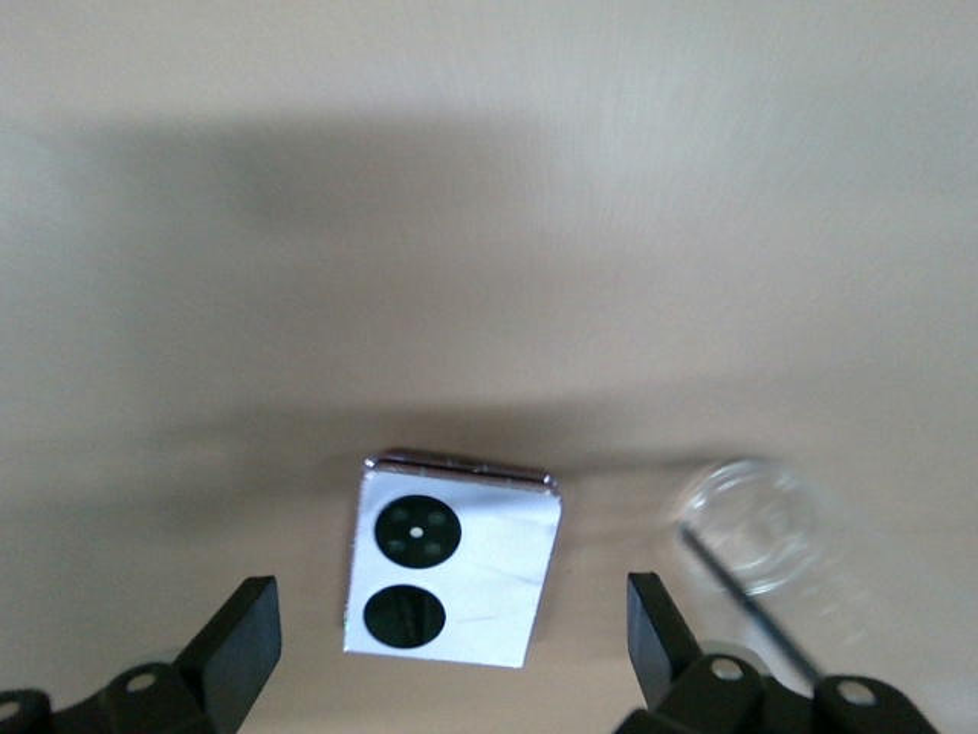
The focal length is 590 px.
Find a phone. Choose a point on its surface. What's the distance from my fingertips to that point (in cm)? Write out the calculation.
Where the fingertips would meet: at (453, 584), depth: about 16.4 cm
Phone: at (451, 581), depth: about 23.8 cm
Ahead = object depth - fingertip depth = 23.8 - 16.4 = 7.4 cm
Right of the fingertips: about -0.6 cm
Down from the fingertips: about 2.6 cm
Distance = sqrt(ahead^2 + right^2 + down^2) = sqrt(7.4^2 + (-0.6)^2 + 2.6^2) = 7.9 cm
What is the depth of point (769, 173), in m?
0.203
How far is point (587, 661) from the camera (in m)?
0.271
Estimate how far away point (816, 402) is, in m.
0.232
